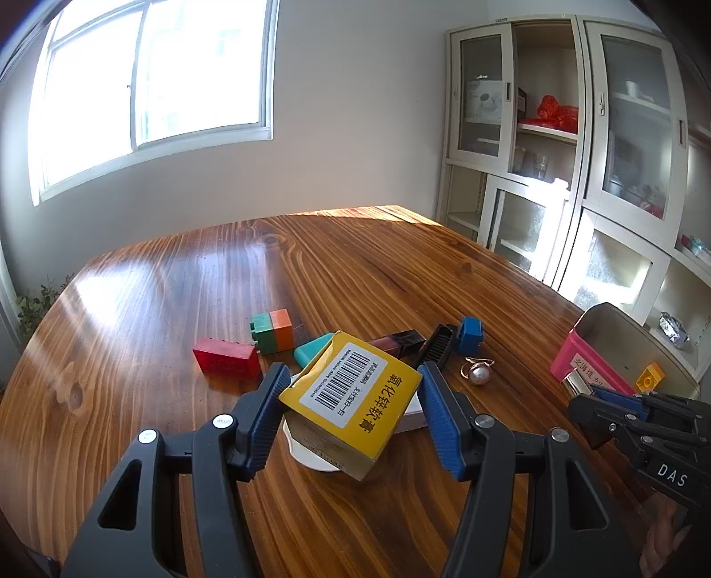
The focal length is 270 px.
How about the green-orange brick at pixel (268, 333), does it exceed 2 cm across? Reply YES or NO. YES
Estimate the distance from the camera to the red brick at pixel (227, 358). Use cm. 22.7 cm
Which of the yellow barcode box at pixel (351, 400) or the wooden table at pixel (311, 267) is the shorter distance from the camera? The yellow barcode box
